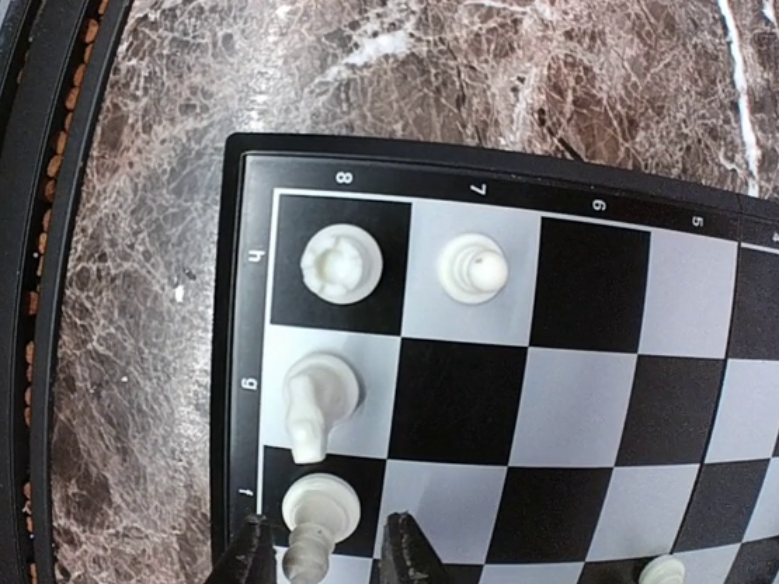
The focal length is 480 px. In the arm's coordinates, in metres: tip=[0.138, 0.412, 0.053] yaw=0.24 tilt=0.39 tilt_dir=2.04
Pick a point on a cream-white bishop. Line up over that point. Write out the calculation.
Cream-white bishop: pixel (316, 515)
Going straight down, the gripper lands at: (329, 532)
Gap right in the picture ≈ -0.005 m
Gap up in the picture ≈ -0.002 m
Picture right, in the arm's axes = (cos(yaw), sin(yaw)) = (cos(0.24), sin(0.24)) = (0.971, 0.238)
Picture up, in the arm's axes = (-sin(yaw), cos(yaw)) = (-0.238, 0.971)
Move = gap right * picture right + gap up * picture up = -0.005 * (0.971, 0.238) + (-0.002) * (-0.238, 0.971) = (-0.004, -0.003) m
Goal = tip + move = (0.138, 0.412) + (-0.004, -0.003) = (0.134, 0.409) m
Length of the move = sqrt((-0.004)^2 + (-0.003)^2) = 0.005 m
Lined up before moving (within 0.02 m)? 0.005 < 0.02, so yes
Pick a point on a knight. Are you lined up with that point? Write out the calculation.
Knight: pixel (316, 400)
Going straight down, the gripper lands at: (329, 532)
Gap right in the picture ≈ -0.003 m
Gap up in the picture ≈ 0.032 m
Picture right, in the arm's axes = (cos(yaw), sin(yaw)) = (cos(0.24), sin(0.24)) = (0.971, 0.238)
Picture up, in the arm's axes = (-sin(yaw), cos(yaw)) = (-0.238, 0.971)
Move = gap right * picture right + gap up * picture up = -0.003 * (0.971, 0.238) + 0.032 * (-0.238, 0.971) = (-0.011, 0.030) m
Goal = tip + move = (0.138, 0.412) + (-0.011, 0.030) = (0.127, 0.442) m
Length of the move = sqrt((-0.011)^2 + 0.030^2) = 0.032 m
Lined up (within 0.02 m)? 0.032 >= 0.02, so no
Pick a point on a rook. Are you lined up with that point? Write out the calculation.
Rook: pixel (340, 263)
Going straight down, the gripper lands at: (329, 532)
Gap right in the picture ≈ 0.001 m
Gap up in the picture ≈ 0.056 m
Picture right, in the arm's axes = (cos(yaw), sin(yaw)) = (cos(0.24), sin(0.24)) = (0.971, 0.238)
Picture up, in the arm's axes = (-sin(yaw), cos(yaw)) = (-0.238, 0.971)
Move = gap right * picture right + gap up * picture up = 0.001 * (0.971, 0.238) + 0.056 * (-0.238, 0.971) = (-0.012, 0.055) m
Goal = tip + move = (0.138, 0.412) + (-0.012, 0.055) = (0.126, 0.467) m
Length of the move = sqrt((-0.012)^2 + 0.055^2) = 0.056 m
Lined up (within 0.02 m)? 0.056 >= 0.02, so no
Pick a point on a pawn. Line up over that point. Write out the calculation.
Pawn: pixel (473, 267)
Going straight down, the gripper lands at: (329, 532)
Gap right in the picture ≈ 0.031 m
Gap up in the picture ≈ 0.056 m
Picture right, in the arm's axes = (cos(yaw), sin(yaw)) = (cos(0.24), sin(0.24)) = (0.971, 0.238)
Picture up, in the arm's axes = (-sin(yaw), cos(yaw)) = (-0.238, 0.971)
Move = gap right * picture right + gap up * picture up = 0.031 * (0.971, 0.238) + 0.056 * (-0.238, 0.971) = (0.017, 0.062) m
Goal = tip + move = (0.138, 0.412) + (0.017, 0.062) = (0.155, 0.474) m
Length of the move = sqrt(0.017^2 + 0.062^2) = 0.064 m
Lined up before moving (within 0.02 m)? 0.064 >= 0.02, so no
